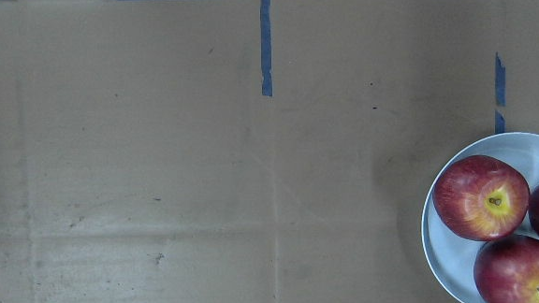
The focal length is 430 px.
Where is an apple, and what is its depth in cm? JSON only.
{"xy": [479, 194], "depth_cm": 37.7}
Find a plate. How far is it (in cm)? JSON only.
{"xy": [535, 155], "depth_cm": 43.3}
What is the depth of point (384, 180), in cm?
44.5
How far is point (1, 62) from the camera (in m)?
0.43
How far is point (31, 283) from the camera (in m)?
0.45
